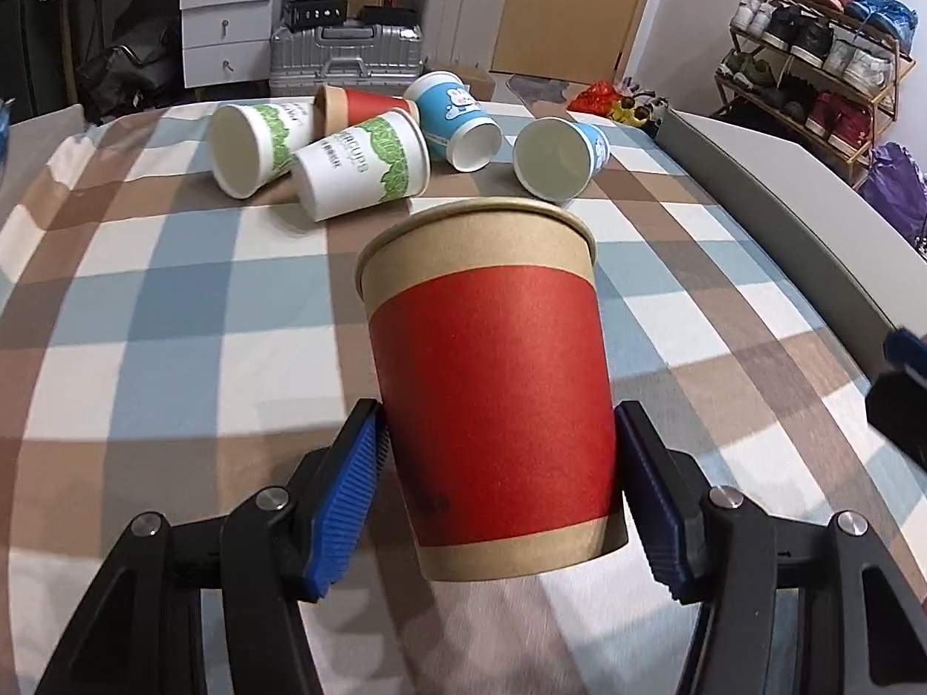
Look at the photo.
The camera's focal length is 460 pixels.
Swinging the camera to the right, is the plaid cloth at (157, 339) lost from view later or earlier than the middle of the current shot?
earlier
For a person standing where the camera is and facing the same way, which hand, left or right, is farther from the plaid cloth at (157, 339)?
right
